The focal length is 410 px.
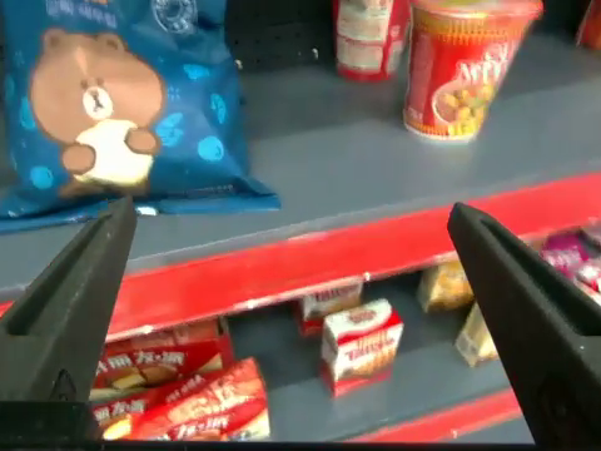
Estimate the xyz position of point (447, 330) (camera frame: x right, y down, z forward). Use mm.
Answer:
(247, 177, 716)

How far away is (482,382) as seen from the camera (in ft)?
2.165

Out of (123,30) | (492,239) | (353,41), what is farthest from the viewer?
(353,41)

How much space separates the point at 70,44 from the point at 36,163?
0.259 feet

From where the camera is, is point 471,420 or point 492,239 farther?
point 471,420

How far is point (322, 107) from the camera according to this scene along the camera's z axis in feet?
1.378

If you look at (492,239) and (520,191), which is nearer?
(492,239)

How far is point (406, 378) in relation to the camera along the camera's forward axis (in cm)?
65.6

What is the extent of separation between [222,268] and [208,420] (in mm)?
321

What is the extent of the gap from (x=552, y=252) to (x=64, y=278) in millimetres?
909

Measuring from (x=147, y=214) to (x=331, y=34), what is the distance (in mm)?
334

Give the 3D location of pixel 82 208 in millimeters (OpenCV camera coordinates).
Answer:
(-158, -12, 286)

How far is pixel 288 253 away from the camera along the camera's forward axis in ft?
0.920

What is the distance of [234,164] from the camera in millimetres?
284

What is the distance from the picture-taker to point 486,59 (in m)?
0.321

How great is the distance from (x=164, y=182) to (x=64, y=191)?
0.219ft

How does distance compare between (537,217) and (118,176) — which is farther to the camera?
(537,217)

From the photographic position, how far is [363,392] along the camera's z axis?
637 millimetres

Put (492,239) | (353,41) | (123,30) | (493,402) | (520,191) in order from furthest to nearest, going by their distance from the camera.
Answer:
(493,402) → (353,41) → (520,191) → (123,30) → (492,239)

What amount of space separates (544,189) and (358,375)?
0.395 metres

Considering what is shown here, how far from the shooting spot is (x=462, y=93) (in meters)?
0.340

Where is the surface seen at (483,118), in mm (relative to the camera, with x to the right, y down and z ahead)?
(158, -93, 369)

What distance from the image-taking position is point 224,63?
0.295 meters
